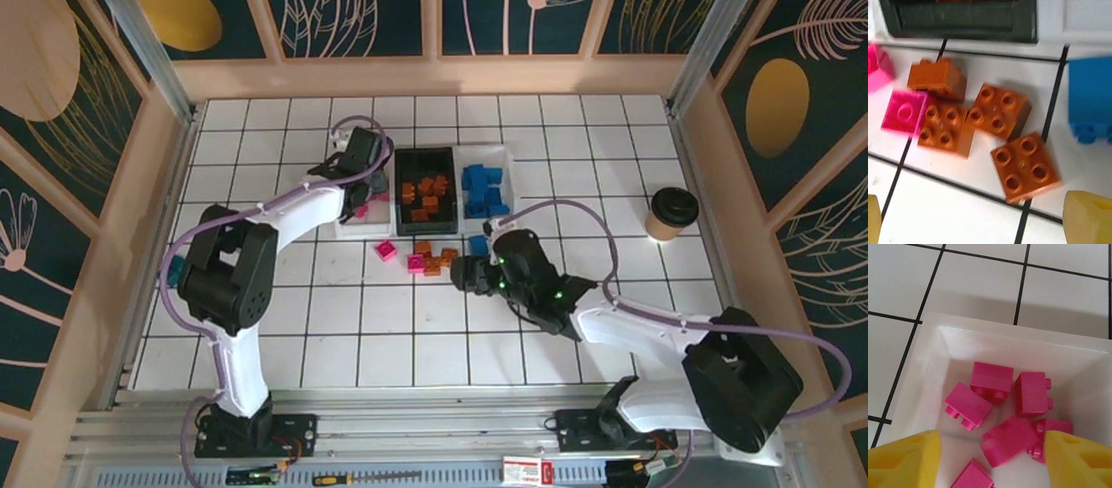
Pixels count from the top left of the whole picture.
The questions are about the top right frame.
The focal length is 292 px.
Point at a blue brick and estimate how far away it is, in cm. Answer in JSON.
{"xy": [1102, 100], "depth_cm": 14.9}
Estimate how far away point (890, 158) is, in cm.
22.9
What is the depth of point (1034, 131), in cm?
19.0
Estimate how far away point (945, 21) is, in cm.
20.6
